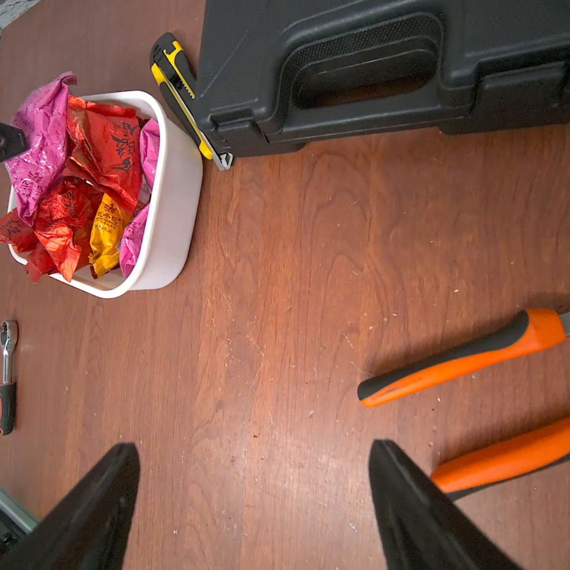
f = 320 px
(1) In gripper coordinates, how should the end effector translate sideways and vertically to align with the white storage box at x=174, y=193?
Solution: 6.8 centimetres left and 3.2 centimetres up
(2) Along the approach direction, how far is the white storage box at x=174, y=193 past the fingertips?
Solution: Approximately 19.7 centimetres
